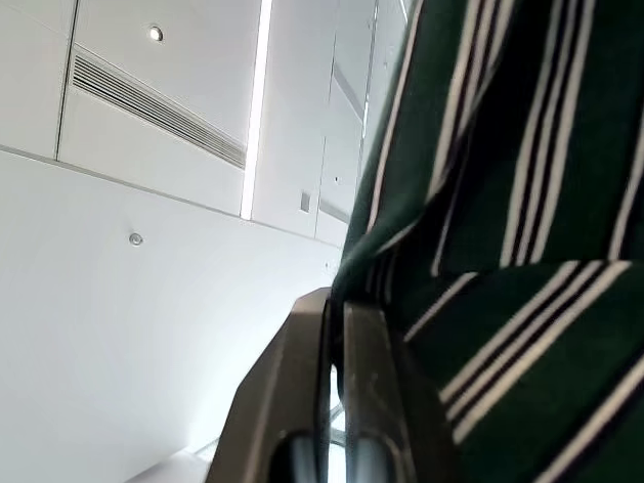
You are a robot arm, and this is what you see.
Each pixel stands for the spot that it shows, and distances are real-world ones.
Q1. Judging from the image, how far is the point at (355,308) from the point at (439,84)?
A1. Just about 6.5 cm.

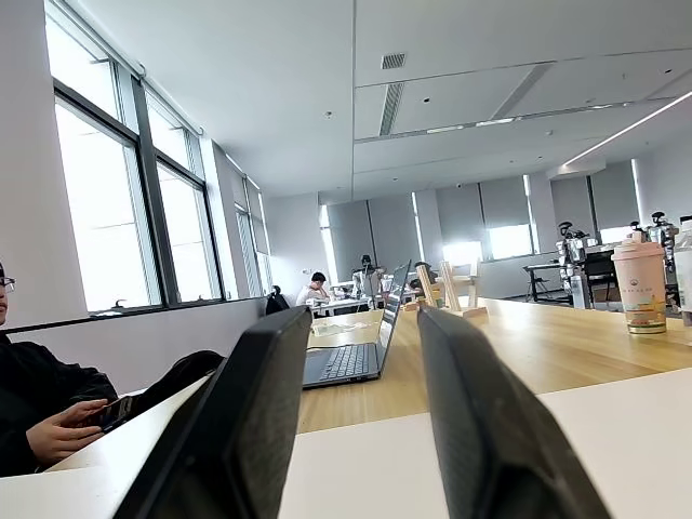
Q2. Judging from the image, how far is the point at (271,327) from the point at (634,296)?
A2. Just about 76.1 cm.

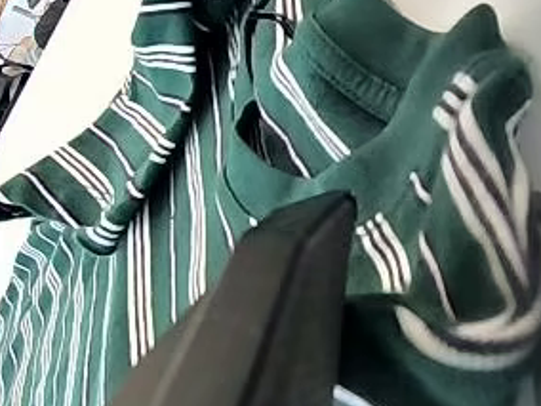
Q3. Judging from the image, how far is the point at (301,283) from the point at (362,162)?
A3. Just about 5.5 cm.

